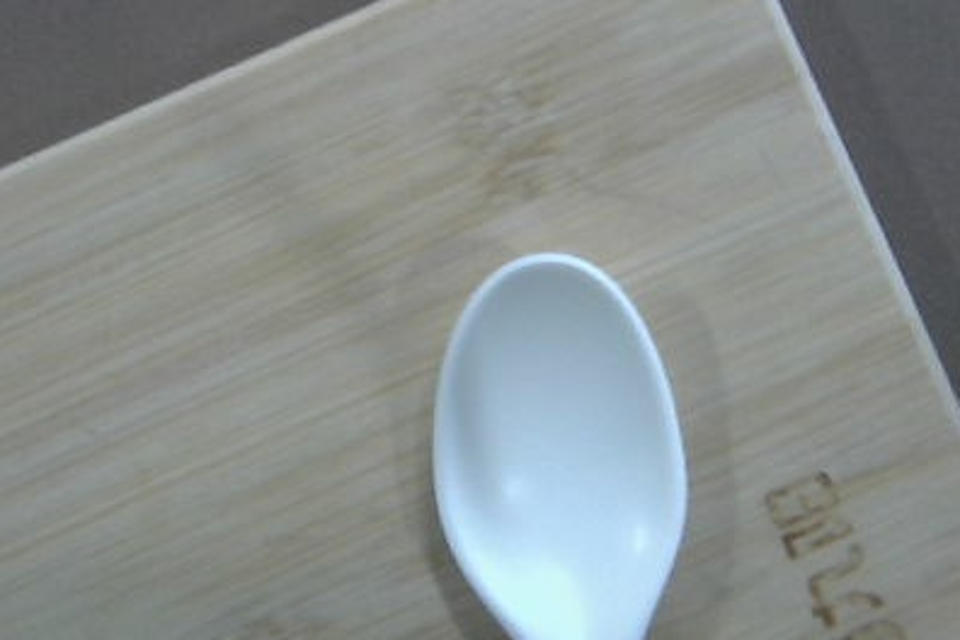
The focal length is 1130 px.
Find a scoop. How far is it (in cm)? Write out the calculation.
Location: (561, 469)
Opposite edges: (437, 504), (687, 504)
Apparent size = 687 - 437 = 250 px
Real size ≈ 3.5 cm
Depth = focal length × real size / apparent size = 1130 × 3.5 / 250 = 15.8 cm
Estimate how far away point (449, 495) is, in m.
0.156
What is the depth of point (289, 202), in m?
0.167
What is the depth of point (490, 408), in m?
0.155
